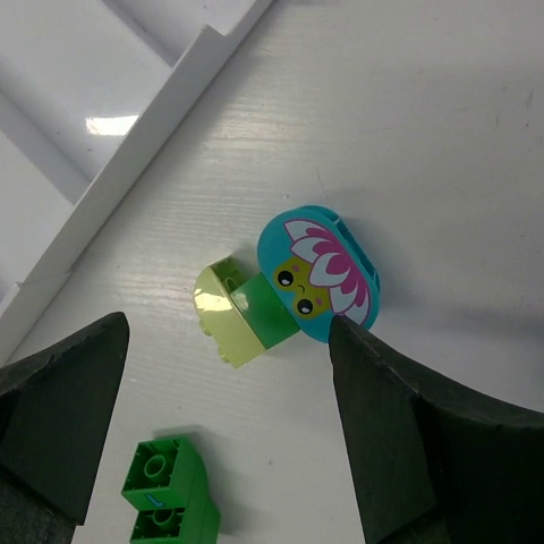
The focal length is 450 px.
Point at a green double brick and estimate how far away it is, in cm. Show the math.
Position in the image: (167, 482)
Edges: (128, 502), (208, 487)
Size in the image = √((208 - 128)² + (502 - 487)²) = 81 px
Physical size ≈ 4.6 cm
Depth = focal length × physical size / size in the image = 450 × 4.6 / 81 = 25.6 cm
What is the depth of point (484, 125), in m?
0.190
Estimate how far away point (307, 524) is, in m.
0.250
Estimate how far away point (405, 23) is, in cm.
19.1
